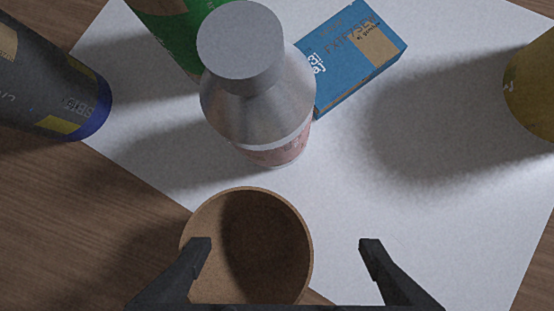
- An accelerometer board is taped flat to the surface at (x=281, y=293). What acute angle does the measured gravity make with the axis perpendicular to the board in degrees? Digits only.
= 83
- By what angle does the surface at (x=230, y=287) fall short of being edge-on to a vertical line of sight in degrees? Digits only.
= 8
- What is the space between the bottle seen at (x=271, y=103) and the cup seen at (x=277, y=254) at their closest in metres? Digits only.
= 0.018
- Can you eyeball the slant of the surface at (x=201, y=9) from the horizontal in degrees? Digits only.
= 90
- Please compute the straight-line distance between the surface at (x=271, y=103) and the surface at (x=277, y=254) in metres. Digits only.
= 0.119
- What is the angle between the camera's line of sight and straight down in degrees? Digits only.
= 12
